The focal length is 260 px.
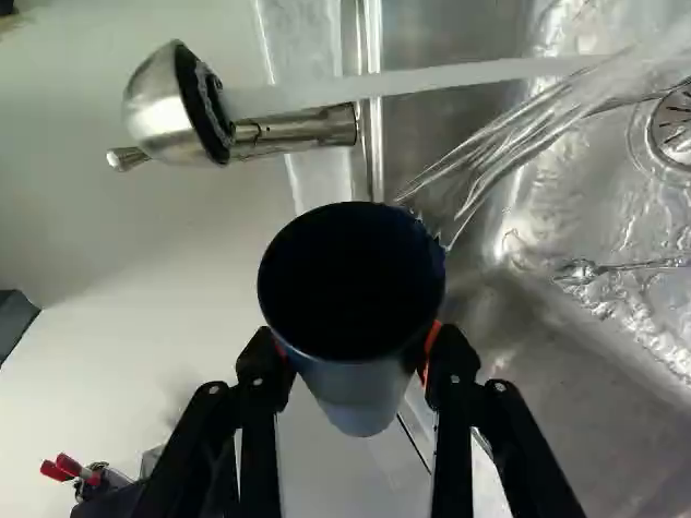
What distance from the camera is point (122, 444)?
1.982 ft

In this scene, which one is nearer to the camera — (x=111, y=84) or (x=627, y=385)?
(x=627, y=385)

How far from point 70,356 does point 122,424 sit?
22.8 centimetres

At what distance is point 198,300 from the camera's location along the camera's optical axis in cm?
50.3

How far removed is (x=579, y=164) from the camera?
0.999 feet

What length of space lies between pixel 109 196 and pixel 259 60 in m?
0.283

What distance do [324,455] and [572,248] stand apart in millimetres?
503

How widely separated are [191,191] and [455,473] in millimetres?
463

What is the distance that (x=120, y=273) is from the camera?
16.99 inches

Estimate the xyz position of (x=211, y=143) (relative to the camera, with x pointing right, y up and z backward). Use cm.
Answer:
(-5.8, 5.0, -11.6)

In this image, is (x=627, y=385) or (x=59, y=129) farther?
(x=59, y=129)

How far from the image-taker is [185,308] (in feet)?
1.646

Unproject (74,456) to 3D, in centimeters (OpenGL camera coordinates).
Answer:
(-61.4, -44.8, -56.9)

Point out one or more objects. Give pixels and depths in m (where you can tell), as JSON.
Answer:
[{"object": "dark cup", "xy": [361, 395]}, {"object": "spoon-like utensil", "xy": [623, 266], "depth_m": 0.286}, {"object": "water stream", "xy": [465, 76]}]

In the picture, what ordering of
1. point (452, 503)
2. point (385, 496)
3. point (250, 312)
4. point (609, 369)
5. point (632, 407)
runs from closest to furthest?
point (452, 503) < point (632, 407) < point (609, 369) < point (385, 496) < point (250, 312)

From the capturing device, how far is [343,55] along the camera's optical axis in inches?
12.63

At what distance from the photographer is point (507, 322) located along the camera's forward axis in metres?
0.359

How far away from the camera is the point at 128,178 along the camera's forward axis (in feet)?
1.239
